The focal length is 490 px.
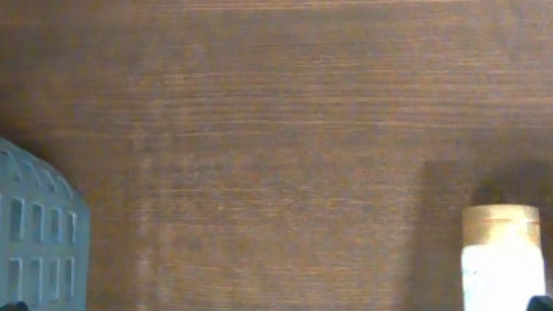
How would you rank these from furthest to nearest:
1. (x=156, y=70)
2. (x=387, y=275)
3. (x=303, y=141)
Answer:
(x=156, y=70)
(x=303, y=141)
(x=387, y=275)

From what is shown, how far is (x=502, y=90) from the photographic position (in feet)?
1.239

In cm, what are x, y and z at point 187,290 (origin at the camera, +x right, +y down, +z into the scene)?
(-6.9, 10.4, 38.0)

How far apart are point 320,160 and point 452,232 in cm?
11.2

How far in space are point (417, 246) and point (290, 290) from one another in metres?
0.100

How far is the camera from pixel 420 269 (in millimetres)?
360

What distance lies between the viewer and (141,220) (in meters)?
0.397

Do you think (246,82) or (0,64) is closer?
(246,82)

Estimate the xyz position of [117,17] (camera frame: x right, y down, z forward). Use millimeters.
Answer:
(-142, -123, 438)

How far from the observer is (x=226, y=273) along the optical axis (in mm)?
379

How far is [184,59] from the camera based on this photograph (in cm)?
42.0

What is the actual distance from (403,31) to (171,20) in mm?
198

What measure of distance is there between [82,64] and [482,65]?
337 mm

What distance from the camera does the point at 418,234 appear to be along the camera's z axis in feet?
1.197

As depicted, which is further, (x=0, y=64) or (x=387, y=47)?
(x=0, y=64)

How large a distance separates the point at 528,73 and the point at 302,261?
0.745 feet

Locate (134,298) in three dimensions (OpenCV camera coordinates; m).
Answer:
(-0.111, 0.111, 0.385)

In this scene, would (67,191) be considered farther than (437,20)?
No

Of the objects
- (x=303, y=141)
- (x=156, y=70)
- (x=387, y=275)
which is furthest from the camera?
(x=156, y=70)

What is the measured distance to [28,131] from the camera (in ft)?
1.403

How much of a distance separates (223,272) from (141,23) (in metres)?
0.227

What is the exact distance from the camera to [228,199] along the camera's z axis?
0.390 m

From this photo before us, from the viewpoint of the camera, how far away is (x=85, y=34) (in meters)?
0.439
